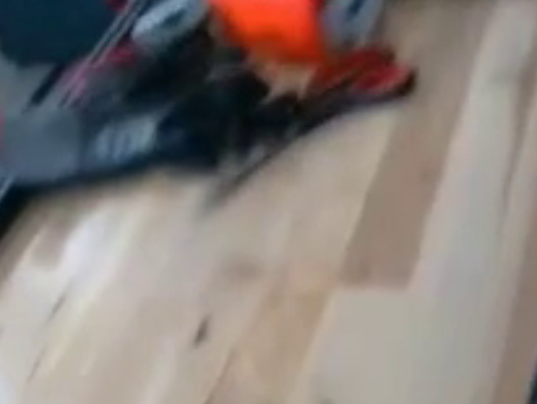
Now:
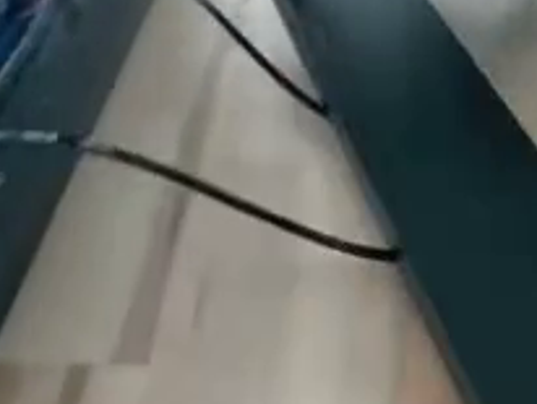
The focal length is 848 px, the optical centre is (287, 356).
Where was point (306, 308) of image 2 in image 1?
out of view
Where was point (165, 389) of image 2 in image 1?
out of view
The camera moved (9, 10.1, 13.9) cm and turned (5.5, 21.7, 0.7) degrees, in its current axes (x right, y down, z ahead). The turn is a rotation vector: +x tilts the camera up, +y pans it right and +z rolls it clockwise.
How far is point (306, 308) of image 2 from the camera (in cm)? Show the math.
Match in image 1: out of view, so can't triangulate
Depth: about 22.9 cm
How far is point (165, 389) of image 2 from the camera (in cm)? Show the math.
Match in image 1: out of view, so can't triangulate
Depth: about 21.0 cm
